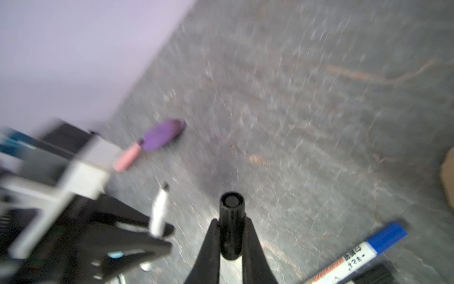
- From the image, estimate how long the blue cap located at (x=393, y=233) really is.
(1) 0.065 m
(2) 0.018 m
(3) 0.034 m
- 3
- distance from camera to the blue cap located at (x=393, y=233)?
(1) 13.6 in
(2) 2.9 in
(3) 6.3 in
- 3
